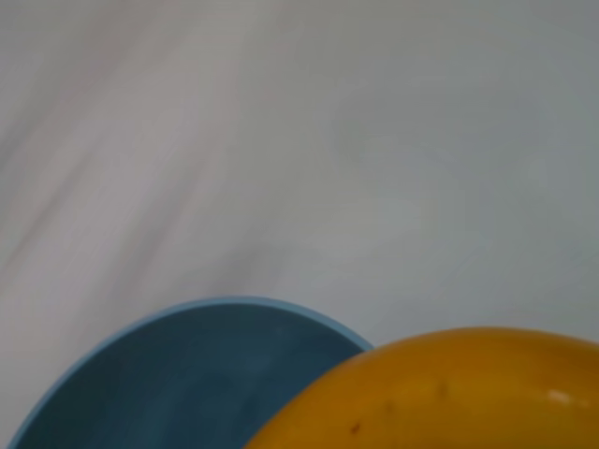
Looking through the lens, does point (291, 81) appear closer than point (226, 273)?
No

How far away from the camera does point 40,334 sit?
32.2cm

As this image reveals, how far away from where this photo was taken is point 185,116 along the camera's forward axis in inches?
14.82

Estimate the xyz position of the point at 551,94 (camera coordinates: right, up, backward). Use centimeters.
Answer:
(12.5, 6.7, -29.1)

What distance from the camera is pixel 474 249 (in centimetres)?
26.1

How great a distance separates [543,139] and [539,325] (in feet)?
0.314

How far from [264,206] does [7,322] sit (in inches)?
6.57

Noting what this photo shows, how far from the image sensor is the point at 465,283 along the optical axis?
10.01 inches

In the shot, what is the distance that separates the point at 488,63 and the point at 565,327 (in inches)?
6.10

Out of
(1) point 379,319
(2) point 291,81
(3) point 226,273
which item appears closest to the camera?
(1) point 379,319

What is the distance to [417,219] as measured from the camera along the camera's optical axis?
0.914 ft

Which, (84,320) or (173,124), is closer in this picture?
(84,320)

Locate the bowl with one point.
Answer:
(188,375)

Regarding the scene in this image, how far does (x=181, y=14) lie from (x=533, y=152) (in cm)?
29.1

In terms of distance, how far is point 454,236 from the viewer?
268 millimetres

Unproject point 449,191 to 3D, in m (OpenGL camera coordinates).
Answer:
(0.071, 0.017, -0.281)

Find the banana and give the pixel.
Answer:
[448, 394]

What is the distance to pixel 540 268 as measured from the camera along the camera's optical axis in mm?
247

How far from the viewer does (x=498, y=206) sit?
0.269m
